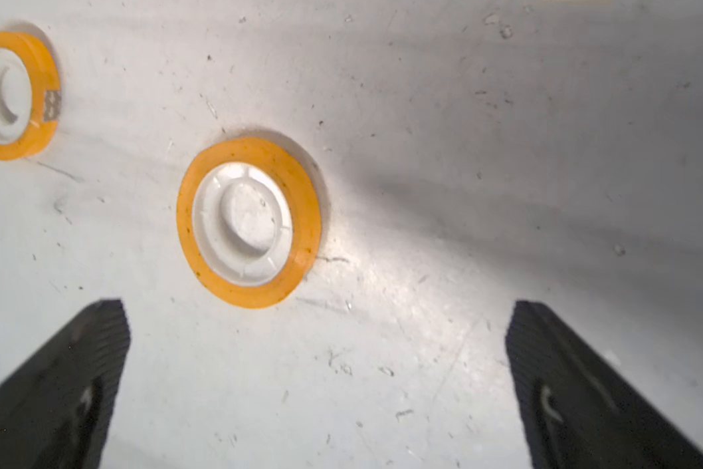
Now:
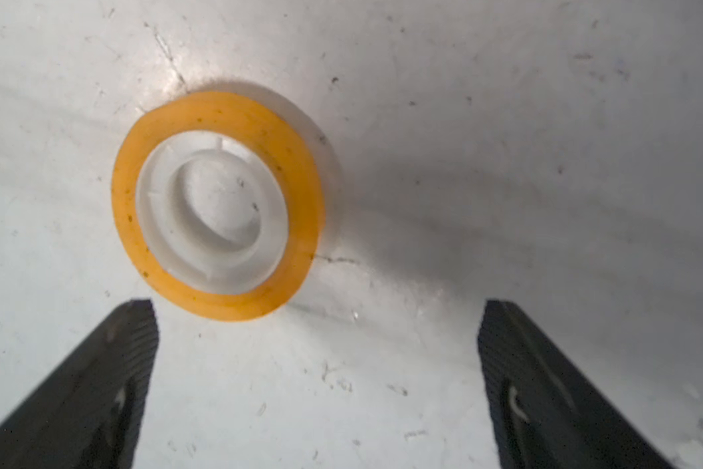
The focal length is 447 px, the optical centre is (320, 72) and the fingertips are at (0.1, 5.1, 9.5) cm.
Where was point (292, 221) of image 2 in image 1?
[295, 226]
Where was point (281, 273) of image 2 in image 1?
[288, 267]
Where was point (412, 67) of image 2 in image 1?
[370, 110]
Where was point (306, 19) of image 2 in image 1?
[300, 83]
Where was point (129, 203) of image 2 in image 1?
[188, 219]
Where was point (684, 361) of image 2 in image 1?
[602, 329]
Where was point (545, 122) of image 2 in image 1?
[463, 141]
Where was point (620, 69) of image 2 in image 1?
[506, 99]
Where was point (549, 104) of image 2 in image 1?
[463, 128]
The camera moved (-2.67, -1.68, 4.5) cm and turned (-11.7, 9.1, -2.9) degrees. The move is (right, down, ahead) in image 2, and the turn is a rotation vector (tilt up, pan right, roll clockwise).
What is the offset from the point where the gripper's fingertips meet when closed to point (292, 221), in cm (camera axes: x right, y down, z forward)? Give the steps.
In image 1: (295, 226)
Lens distortion: small
Corrected for the turn = (295, 226) rotated by (11.7, -9.1, 2.9) degrees = (220, 128)
Parallax in y = 128 - 221 = -93 px
Pixels from centre = 128 - 72 = 56 px
Depth = (focal length · move down - pixels from centre · move ahead) / parallax = (447 · (-1.68) - 56 · 4.5) / (-93) = (-750.96 - 252) / (-93) = -1002.96 / (-93) = 10.8 cm
Right of the camera ≈ -0.7 cm
Down from the camera ≈ 3.4 cm
Offset = (right, down, depth) - fingertips = (-0.7, 3.4, 10.8) - (0.1, 5.1, 9.5) = (-0.8, -1.7, 1.3) cm
Between the fingers? no
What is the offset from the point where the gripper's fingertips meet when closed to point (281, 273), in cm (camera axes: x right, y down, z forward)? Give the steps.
In image 1: (288, 267)
Lens distortion: small
Corrected for the turn = (288, 267) rotated by (11.7, -9.1, 2.9) degrees = (212, 166)
Parallax in y = 166 - 273 = -107 px
Pixels from centre = 166 - 72 = 94 px
Depth = (focal length · move down - pixels from centre · move ahead) / parallax = (447 · (-1.68) - 94 · 4.5) / (-107) = (-750.96 - 423) / (-107) = -1173.96 / (-107) = 11.0 cm
Right of the camera ≈ -0.9 cm
Down from the camera ≈ 4.6 cm
Offset = (right, down, depth) - fingertips = (-0.9, 4.6, 11.0) - (0.1, 5.1, 9.5) = (-1.0, -0.5, 1.5) cm
Between the fingers? maybe
